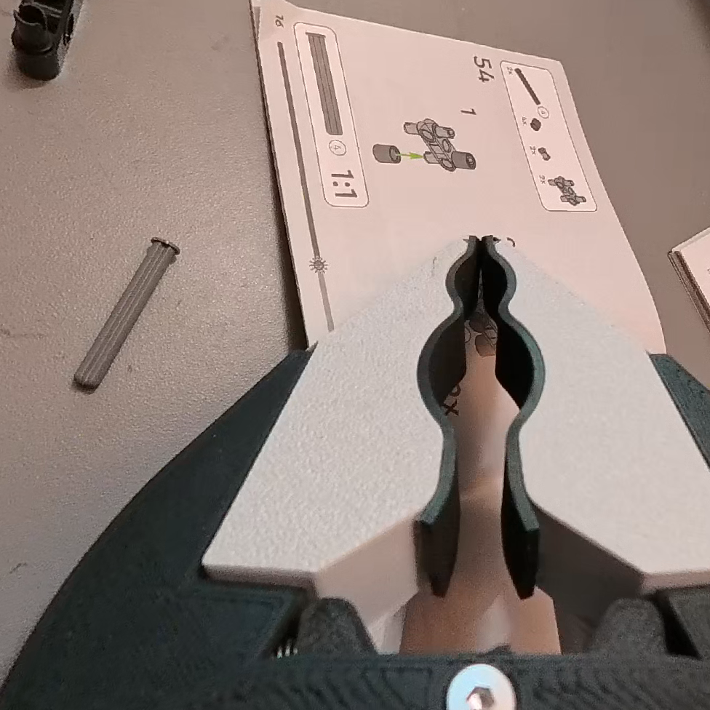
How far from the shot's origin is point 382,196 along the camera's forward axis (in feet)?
0.493

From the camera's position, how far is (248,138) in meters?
0.145

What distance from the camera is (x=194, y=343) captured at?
0.134 m

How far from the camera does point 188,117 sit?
142mm

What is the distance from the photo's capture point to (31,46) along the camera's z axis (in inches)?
4.95

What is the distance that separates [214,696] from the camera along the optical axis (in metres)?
0.057

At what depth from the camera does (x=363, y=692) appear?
0.179 ft

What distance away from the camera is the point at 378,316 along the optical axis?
0.342 ft

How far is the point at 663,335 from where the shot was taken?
0.578 ft
